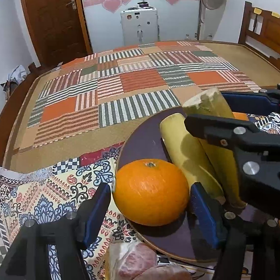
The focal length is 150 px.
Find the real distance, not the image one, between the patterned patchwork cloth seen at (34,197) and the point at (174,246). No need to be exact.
~198 millimeters
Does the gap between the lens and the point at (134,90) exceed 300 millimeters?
yes
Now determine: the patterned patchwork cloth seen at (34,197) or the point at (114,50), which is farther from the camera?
The point at (114,50) is further away.
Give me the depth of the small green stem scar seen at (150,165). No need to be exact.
Its depth is about 114 millimeters.
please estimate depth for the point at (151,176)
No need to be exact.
It's about 105 millimeters away.
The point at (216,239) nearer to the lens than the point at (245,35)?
yes
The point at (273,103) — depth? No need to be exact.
Close to 80 millimeters.
